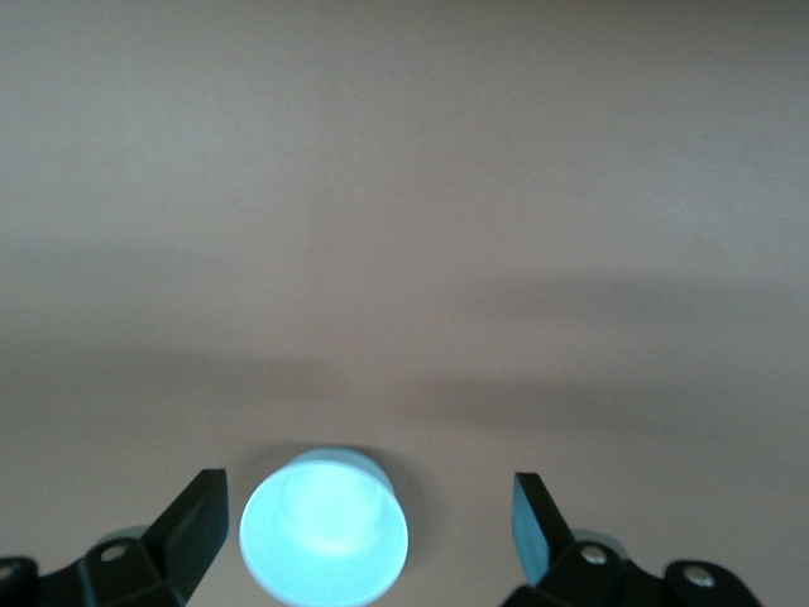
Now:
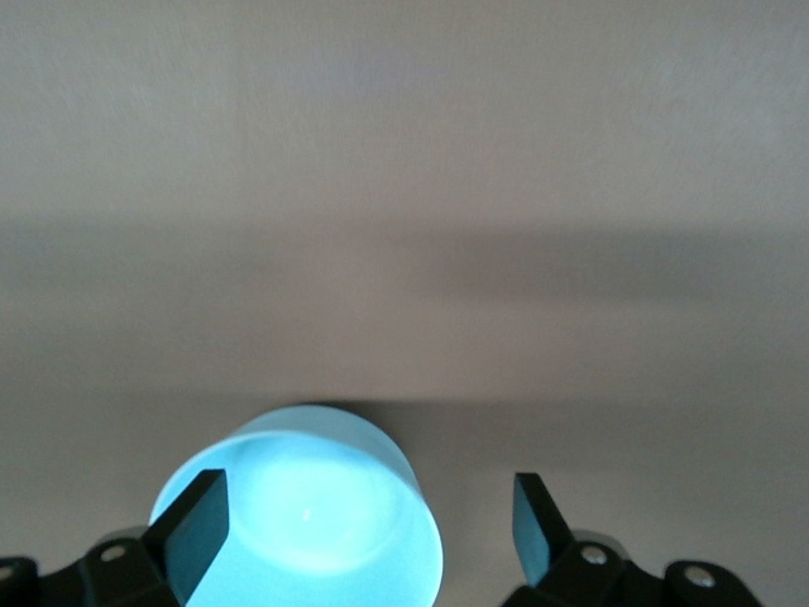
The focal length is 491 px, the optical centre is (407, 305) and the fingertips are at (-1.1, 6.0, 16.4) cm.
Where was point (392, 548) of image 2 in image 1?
[379, 539]
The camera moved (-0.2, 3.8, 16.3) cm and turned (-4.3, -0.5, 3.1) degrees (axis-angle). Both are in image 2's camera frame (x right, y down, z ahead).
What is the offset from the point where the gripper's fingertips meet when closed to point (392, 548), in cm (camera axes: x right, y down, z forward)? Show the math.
Same point in image 1: (379, 539)
Lens distortion: small
With the camera's turn undone = (379, 539) rotated by (4.3, 0.5, -3.1) degrees = (395, 496)
Parallax in y = 496 - 548 = -52 px
Pixels from centre = 496 - 305 = 191 px
Depth = (focal length · move down - pixels from centre · move ahead) / parallax = (491 · 3.8 - 191 · 16.3) / (-52) = (1865.8 - 3113.3) / (-52) = -1247.5 / (-52) = 24.0 cm
Right of the camera = (x - centre x) · depth / focal length = (392 - 407) · 24.0 / 491 = -0.7 cm
Down from the camera = (y - centre y) · depth / focal length = (548 - 305) · 24.0 / 491 = 11.9 cm
Offset = (right, down, depth) - fingertips = (-0.7, 11.9, 24.0) - (-1.1, 6.0, 16.4) = (0.4, 5.9, 7.6) cm
Would closing now pinch that exact spot? no
